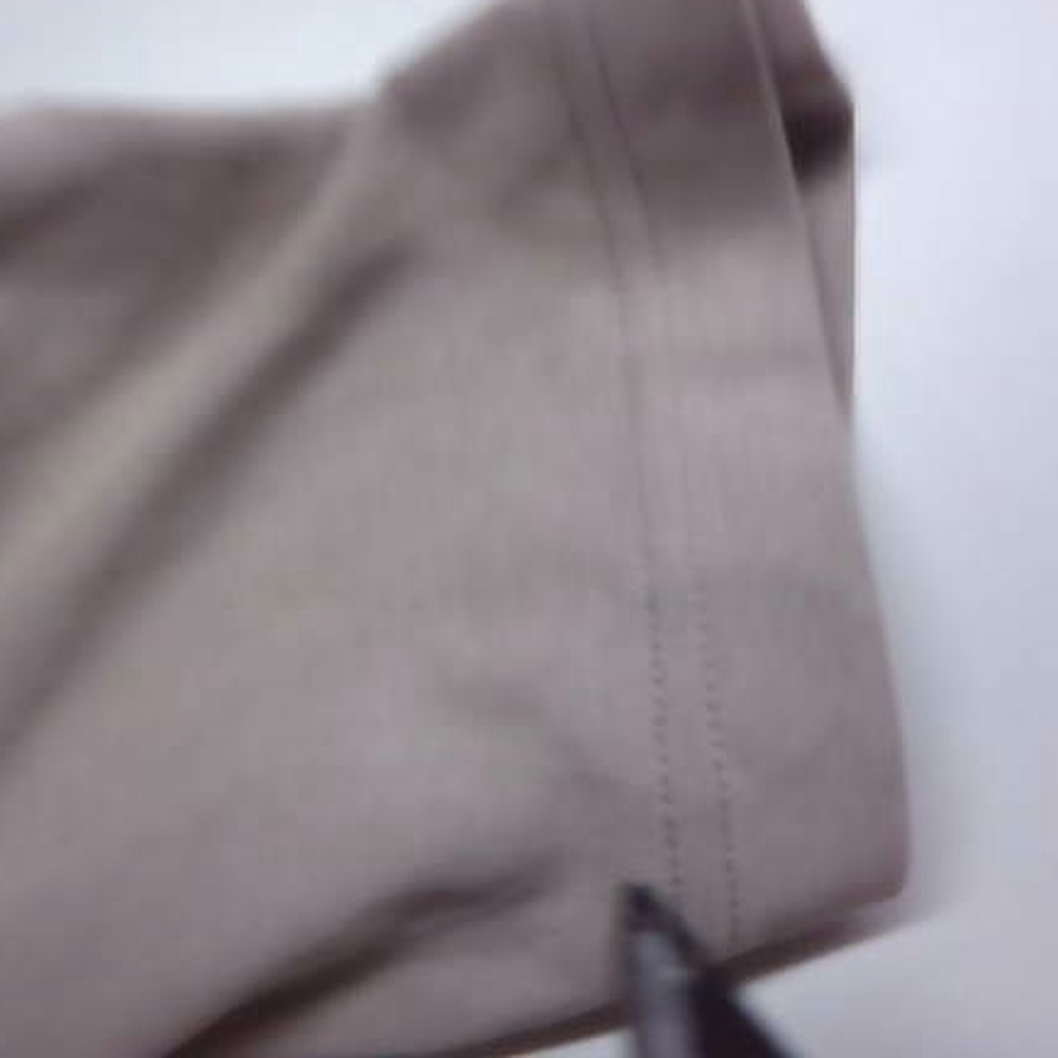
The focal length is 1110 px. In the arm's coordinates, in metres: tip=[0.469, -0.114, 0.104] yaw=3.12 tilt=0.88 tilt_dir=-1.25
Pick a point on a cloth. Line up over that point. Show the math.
Cloth: pixel (286, 539)
Going straight down, the gripper lands at: (461, 865)
Error right in the picture ≈ -0.029 m
Error up in the picture ≈ 0.043 m
Picture right, in the arm's axes = (cos(yaw), sin(yaw)) = (cos(3.12), sin(3.12)) = (-1.000, 0.022)
Picture up, in the arm's axes = (-sin(yaw), cos(yaw)) = (-0.022, -1.000)
Move = error right · picture right + error up · picture up = -0.029 · (-1.000, 0.022) + 0.043 · (-0.022, -1.000) = (0.028, -0.044) m
Goal = tip + move = (0.469, -0.114) + (0.028, -0.044) = (0.497, -0.158) m
Distance to move = √(0.028² + (-0.044)²) = 0.052 m
Lined up before moving (within 0.02 m)? 0.052 ≥ 0.02, so no
